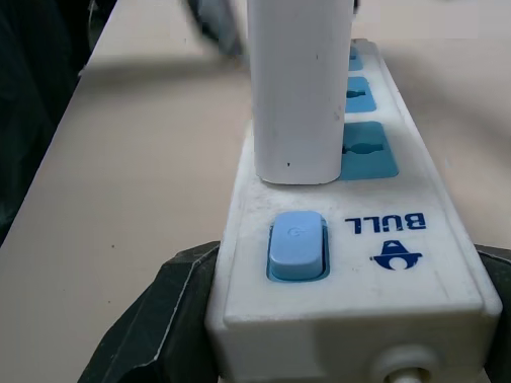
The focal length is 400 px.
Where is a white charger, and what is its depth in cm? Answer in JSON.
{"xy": [299, 80], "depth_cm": 8.4}
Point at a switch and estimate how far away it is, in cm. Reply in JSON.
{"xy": [296, 245], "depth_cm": 7.8}
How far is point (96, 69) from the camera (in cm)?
27.1
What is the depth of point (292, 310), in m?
0.070
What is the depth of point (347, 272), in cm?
7.7
